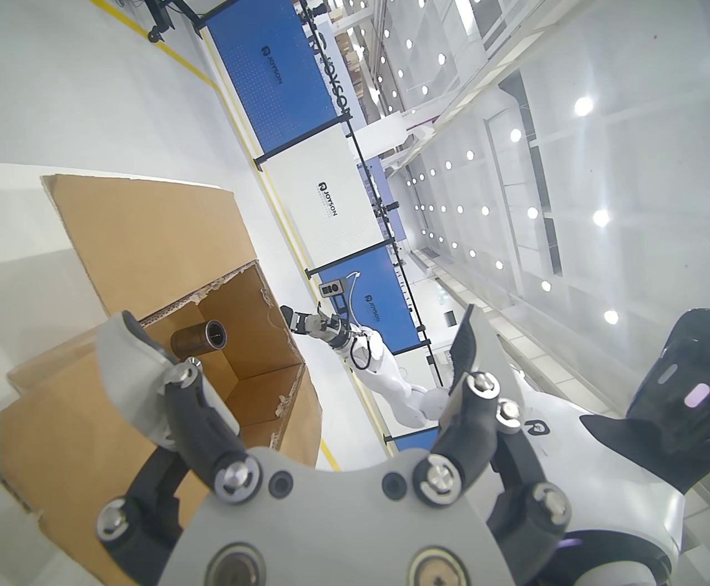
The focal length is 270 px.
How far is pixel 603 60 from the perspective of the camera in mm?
3219

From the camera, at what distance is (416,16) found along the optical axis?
5.388 metres

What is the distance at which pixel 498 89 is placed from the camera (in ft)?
16.219

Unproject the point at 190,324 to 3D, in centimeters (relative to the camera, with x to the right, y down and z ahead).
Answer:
(-27.0, 4.8, 47.7)

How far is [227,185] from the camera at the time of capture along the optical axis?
7.113ft

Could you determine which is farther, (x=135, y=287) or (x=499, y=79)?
(x=499, y=79)

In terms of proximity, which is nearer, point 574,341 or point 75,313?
point 75,313

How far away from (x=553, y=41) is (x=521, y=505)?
21.138 ft

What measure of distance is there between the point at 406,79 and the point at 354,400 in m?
7.960

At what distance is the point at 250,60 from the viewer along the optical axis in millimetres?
2583

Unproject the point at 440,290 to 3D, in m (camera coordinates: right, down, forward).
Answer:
(2.779, -0.202, 7.273)

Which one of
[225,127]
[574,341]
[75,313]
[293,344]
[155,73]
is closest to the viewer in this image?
[75,313]

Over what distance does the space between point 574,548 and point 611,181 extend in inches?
221.68

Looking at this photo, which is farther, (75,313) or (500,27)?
(500,27)

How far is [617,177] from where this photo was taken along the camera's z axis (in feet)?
12.016

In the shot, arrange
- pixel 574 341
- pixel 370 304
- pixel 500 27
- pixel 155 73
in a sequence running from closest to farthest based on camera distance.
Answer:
pixel 155 73, pixel 370 304, pixel 500 27, pixel 574 341

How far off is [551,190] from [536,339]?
3.257m

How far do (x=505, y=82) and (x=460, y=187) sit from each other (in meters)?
2.499

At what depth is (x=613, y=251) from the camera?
4.060 m

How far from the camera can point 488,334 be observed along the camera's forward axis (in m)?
0.100

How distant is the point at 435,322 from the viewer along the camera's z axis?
7152 millimetres

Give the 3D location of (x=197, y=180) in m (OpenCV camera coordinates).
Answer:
(-0.963, -0.794, 1.765)

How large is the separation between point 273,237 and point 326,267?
0.766m
